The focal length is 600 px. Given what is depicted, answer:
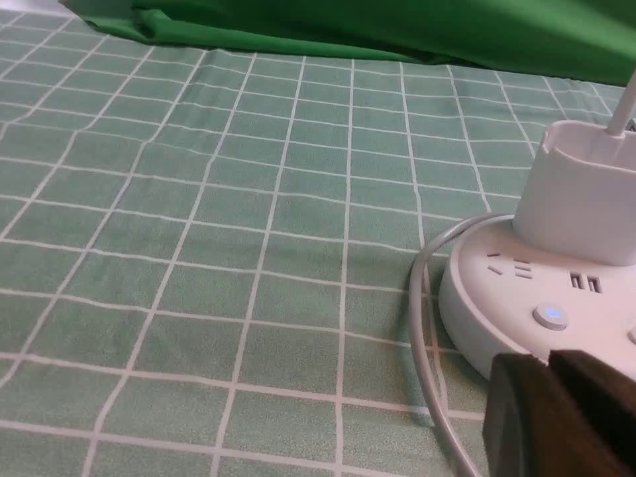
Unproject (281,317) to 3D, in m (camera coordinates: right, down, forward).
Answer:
(-0.019, 0.042, 0.313)

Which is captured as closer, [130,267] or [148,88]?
[130,267]

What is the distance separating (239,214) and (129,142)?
0.406 feet

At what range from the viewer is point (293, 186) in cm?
41.9

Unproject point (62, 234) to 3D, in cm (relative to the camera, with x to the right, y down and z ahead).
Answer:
(-15.1, -0.2, 35.3)

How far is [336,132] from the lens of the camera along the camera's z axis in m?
0.490

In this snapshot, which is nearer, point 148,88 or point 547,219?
point 547,219

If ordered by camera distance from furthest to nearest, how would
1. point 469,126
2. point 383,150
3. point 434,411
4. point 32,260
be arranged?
point 469,126, point 383,150, point 32,260, point 434,411

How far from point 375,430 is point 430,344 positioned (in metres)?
0.063

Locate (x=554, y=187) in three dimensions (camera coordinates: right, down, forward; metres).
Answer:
(0.120, -0.026, 0.307)

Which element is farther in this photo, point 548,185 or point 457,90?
point 457,90

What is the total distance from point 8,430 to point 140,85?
0.355 meters

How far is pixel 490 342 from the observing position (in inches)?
11.04

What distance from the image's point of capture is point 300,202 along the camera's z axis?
402 mm

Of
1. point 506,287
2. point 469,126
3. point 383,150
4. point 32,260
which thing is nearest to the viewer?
point 506,287

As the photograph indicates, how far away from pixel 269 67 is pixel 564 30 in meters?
0.293

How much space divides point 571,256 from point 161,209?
0.804 feet

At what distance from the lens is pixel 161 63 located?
1.875ft

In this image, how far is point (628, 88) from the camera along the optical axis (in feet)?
1.013

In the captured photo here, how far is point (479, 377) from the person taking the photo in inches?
11.48

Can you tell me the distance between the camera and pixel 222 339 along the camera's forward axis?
298 millimetres

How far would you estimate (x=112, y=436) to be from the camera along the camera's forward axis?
0.250 m

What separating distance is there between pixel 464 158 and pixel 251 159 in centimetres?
16.7
